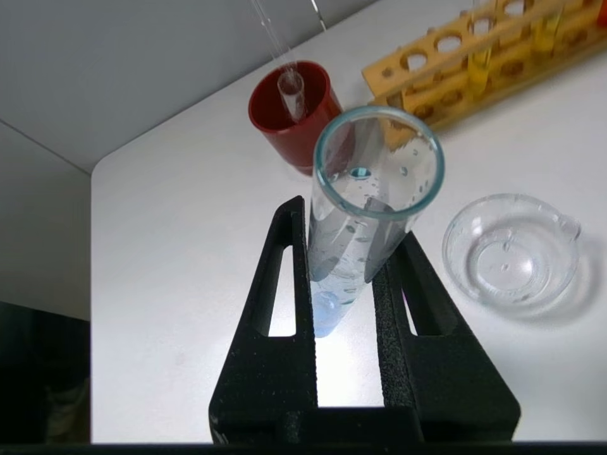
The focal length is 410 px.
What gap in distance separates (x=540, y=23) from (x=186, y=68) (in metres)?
0.400

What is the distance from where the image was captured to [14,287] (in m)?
0.848

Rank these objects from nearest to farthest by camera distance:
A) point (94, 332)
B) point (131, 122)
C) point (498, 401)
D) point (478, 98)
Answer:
point (498, 401) → point (478, 98) → point (94, 332) → point (131, 122)

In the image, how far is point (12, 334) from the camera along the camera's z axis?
3.351 feet

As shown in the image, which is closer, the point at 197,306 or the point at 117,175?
the point at 197,306

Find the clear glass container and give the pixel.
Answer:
(512, 253)

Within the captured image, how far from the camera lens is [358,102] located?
0.457 m

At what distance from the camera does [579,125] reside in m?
0.351

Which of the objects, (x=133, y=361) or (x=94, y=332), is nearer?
(x=133, y=361)

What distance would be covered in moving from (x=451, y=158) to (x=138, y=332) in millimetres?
377

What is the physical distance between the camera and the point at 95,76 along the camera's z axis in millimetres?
502

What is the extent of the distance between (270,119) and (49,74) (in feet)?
0.961

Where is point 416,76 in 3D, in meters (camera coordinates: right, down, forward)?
(0.092, -0.123, 0.330)

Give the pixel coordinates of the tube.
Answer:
[344,253]

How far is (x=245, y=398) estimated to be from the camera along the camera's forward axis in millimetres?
72

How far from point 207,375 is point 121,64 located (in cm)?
38.4

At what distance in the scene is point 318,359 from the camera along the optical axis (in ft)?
1.187

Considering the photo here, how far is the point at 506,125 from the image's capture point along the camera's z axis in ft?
1.239

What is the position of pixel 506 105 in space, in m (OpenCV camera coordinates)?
(0.193, -0.116, 0.385)
